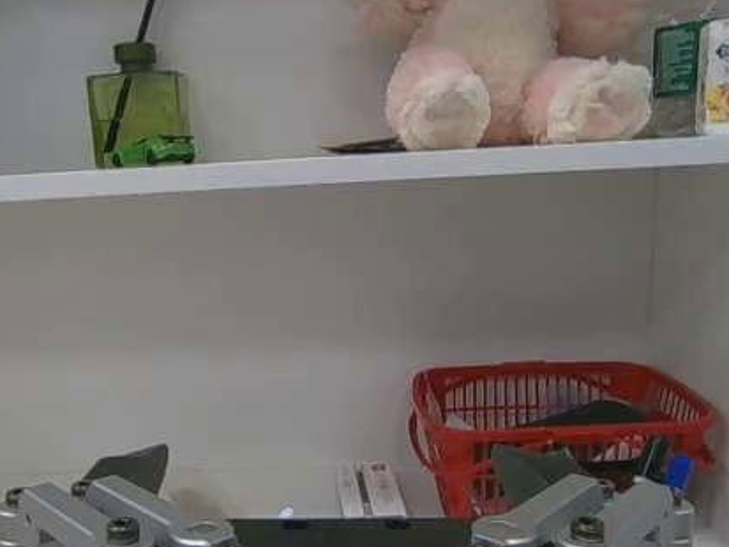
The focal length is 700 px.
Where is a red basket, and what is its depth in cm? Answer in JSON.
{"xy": [511, 396], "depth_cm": 71.1}
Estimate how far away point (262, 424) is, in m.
0.738
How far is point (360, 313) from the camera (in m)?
0.708
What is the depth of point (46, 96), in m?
0.676
